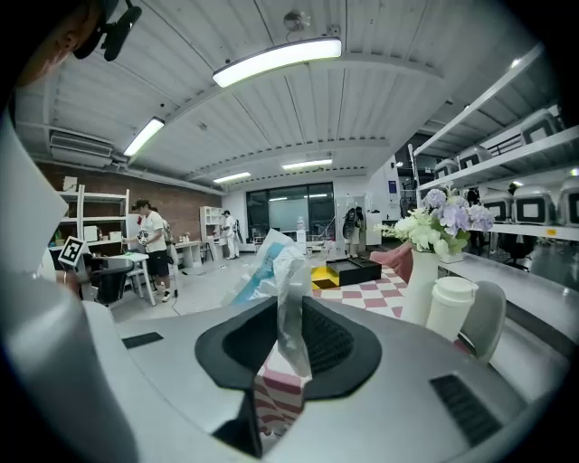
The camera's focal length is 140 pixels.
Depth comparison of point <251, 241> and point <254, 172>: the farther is point <251, 241>.
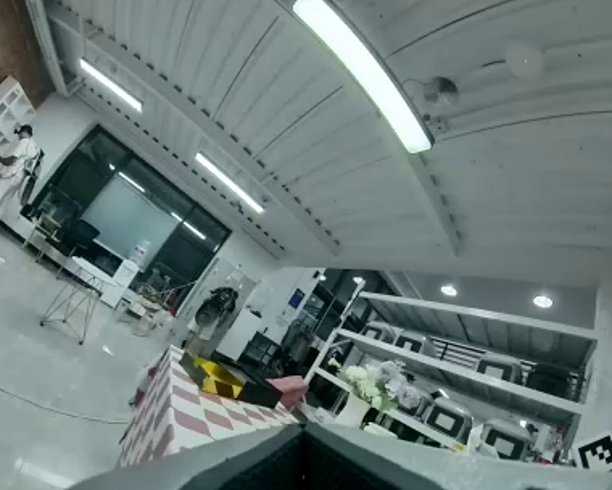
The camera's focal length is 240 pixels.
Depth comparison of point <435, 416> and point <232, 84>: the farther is point <232, 84>.
